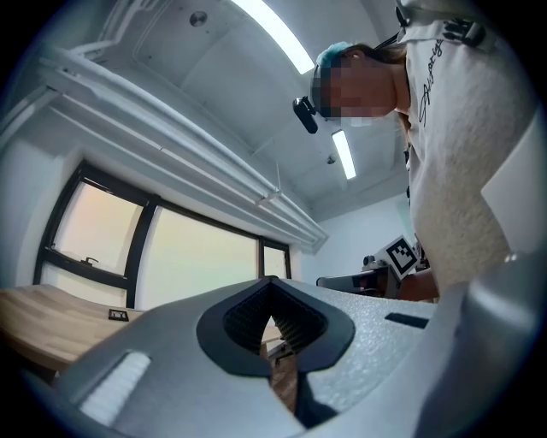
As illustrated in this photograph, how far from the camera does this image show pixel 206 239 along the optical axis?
5.016 ft

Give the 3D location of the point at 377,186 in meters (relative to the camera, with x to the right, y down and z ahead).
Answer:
(2.916, -0.771, 2.944)

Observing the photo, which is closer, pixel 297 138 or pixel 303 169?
pixel 297 138

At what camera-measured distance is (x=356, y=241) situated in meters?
2.816

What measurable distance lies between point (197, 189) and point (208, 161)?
1.198 ft

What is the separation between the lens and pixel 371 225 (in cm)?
272.6

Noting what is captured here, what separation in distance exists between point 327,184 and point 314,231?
144.9cm

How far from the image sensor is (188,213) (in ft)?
4.570

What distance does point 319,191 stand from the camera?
143.76 inches

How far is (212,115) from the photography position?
159.6cm

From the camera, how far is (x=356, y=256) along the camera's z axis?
2.682 meters

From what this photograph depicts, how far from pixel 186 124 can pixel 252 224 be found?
140.2 centimetres

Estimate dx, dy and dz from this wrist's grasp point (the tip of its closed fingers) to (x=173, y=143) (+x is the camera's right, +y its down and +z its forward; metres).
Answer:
(-0.812, -0.640, 0.735)

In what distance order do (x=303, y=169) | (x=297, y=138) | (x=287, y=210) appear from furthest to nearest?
(x=303, y=169), (x=297, y=138), (x=287, y=210)

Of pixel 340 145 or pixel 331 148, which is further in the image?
pixel 331 148

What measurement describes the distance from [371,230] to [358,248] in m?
0.545

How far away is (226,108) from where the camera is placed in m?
1.651

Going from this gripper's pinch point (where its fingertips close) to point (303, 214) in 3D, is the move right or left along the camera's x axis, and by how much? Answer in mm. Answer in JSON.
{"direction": "right", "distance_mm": 534}

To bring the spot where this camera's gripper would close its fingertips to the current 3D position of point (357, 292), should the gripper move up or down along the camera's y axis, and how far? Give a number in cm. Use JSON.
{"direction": "down", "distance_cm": 8.6}

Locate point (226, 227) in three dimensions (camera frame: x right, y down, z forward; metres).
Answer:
(-0.645, 0.198, 1.790)

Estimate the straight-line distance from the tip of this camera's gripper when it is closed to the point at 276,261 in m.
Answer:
2.511

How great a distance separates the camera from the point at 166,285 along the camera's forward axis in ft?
3.209

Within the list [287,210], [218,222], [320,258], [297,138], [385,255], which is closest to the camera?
[385,255]

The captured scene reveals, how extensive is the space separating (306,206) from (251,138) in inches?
96.23

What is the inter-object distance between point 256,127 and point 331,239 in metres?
3.141

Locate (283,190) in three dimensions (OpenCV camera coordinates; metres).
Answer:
(0.269, -0.531, 2.849)

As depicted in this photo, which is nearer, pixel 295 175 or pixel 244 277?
pixel 244 277
